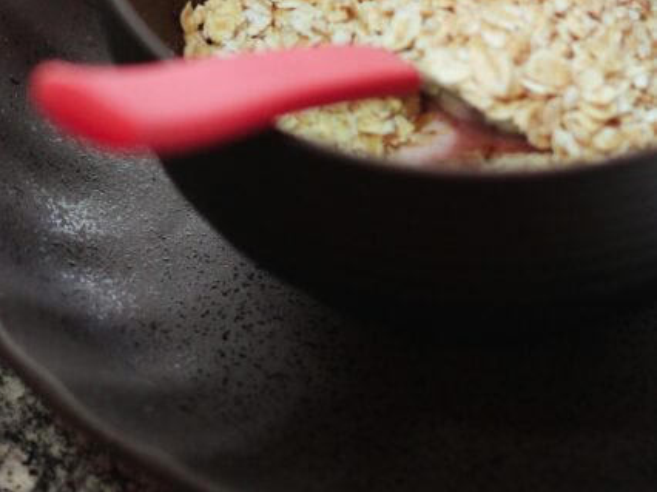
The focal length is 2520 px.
Operator: how far away is the spoon at (222, 94) from the camera in this shot
Robot: 16 inches
Operator: Work out how far the point at (299, 175) is from the camera's viewpoint.
Robot: 16 inches
Operator: What is the direct line distance between the spoon at (222, 94) and the point at (511, 53)?
Robot: 3 inches
Operator: What's the depth of the point at (492, 76) in this frame?
Robot: 17 inches
